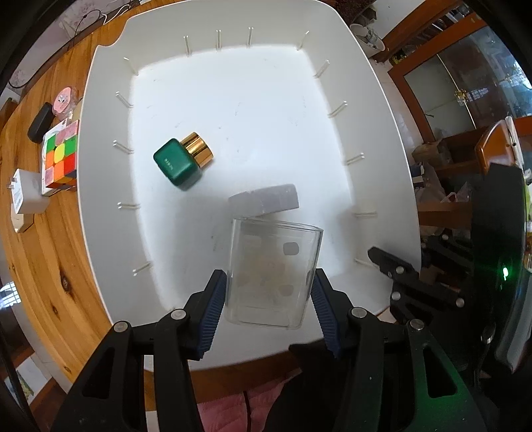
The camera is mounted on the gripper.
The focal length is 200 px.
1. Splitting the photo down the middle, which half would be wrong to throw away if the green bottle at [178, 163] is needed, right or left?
left
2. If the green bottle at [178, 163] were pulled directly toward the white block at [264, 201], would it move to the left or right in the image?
right
